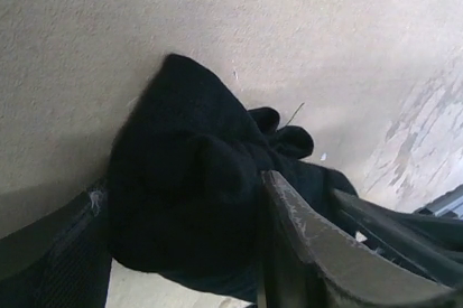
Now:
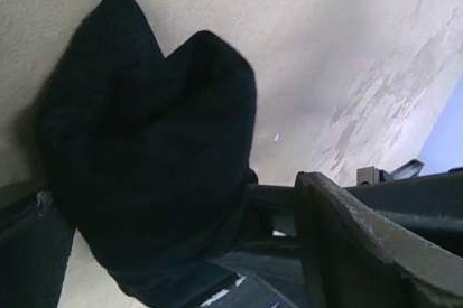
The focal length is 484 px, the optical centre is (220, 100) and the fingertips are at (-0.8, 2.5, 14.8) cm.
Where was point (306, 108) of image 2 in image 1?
[356, 125]
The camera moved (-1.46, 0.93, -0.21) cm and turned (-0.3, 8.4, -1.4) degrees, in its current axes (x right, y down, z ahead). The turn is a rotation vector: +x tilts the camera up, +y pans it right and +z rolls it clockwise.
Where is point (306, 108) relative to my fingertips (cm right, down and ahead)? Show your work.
Same point in image 1: (356, 125)
Lens distortion: small
Corrected for the turn = (356, 125) rotated by (0.3, -8.4, 1.4) degrees = (281, 124)
Shift in x = 281 - 306 = -25 px
Pixels from centre = 281 - 220 = 61 px
Depth = (focal length * move right - pixels from centre * move ahead) / shift = (484 * (-1.46) - 61 * (-0.21)) / (-25) = (-706.64 - (-12.81)) / (-25) = -693.83 / (-25) = 27.8 cm
Right of the camera = (x - centre x) * depth / focal length = (306 - 220) * 27.8 / 484 = 4.9 cm
Down from the camera = (y - centre y) * depth / focal length = (108 - 100) * 27.8 / 484 = 0.5 cm
From the fingertips = (right, down, depth) - fingertips = (4.9, 0.5, 27.8) - (-0.8, 2.5, 14.8) = (5.7, -2.0, 13.0) cm
Between the fingers? no
